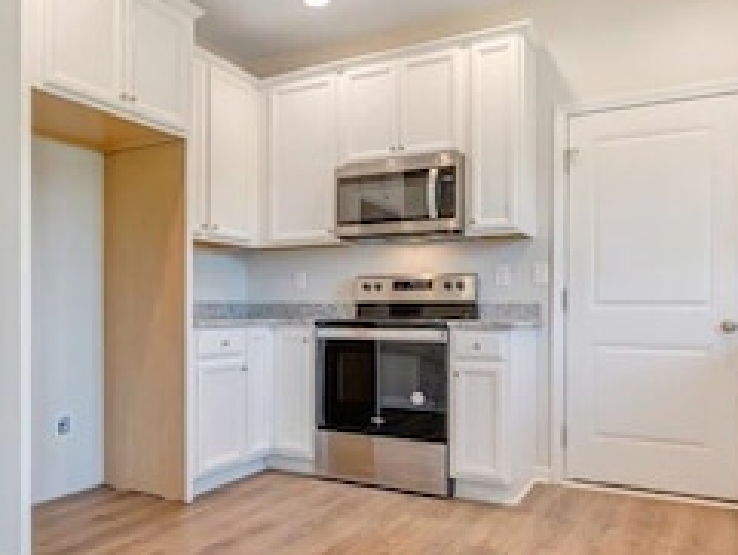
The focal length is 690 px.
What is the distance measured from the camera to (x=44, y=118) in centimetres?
300

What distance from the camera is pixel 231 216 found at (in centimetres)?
405

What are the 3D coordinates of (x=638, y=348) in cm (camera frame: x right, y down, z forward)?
(132, 39, 383)

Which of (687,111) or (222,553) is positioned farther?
(687,111)

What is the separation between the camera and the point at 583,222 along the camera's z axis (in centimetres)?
397

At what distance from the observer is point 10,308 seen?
2471mm

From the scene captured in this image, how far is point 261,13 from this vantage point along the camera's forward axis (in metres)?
4.23

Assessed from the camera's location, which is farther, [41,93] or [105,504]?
[105,504]

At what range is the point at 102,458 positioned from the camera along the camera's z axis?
11.9 feet

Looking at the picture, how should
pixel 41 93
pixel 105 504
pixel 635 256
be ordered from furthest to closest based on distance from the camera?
1. pixel 635 256
2. pixel 105 504
3. pixel 41 93

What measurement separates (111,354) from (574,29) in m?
3.09

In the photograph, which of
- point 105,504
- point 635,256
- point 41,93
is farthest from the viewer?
point 635,256

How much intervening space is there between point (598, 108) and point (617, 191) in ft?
1.49

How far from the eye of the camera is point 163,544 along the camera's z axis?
2.76 metres

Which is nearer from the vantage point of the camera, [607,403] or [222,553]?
[222,553]

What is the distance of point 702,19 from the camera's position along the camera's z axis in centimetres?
384

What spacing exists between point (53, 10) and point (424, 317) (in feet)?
8.26

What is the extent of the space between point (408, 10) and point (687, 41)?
1481mm

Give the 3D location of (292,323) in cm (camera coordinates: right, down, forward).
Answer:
(-50, 28, 401)

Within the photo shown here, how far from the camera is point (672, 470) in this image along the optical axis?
3.72 m

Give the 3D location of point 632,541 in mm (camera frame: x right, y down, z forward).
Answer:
(1064, 1133, 3086)

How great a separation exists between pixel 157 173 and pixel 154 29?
698 mm

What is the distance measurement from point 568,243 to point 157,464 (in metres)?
2.51
